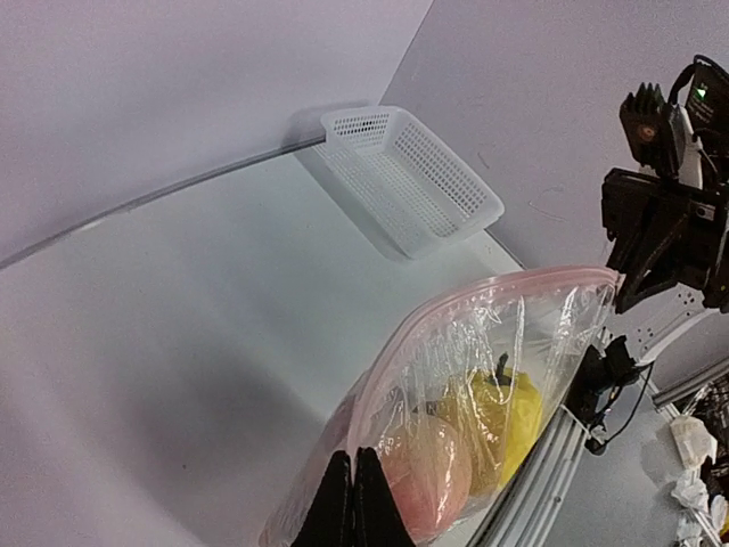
1. How far from the camera would you say pixel (588, 381) is?
1. 1242 mm
2. 180 mm
3. 653 mm
4. 343 mm
3. 653 mm
2. How far from the camera would you say pixel (362, 140) is?
1. 397 mm
2. 1194 mm
3. 827 mm
4. 573 mm
3. 827 mm
3. How far from the camera would you say pixel (558, 462) is?
1. 1131 mm
2. 539 mm
2. 539 mm
4. How far from the camera would you say pixel (649, 37) is?
1. 482 mm
2. 939 mm
1. 482 mm
5. How far from the camera would you say pixel (265, 486) is?
1. 394 mm
2. 191 mm
1. 394 mm
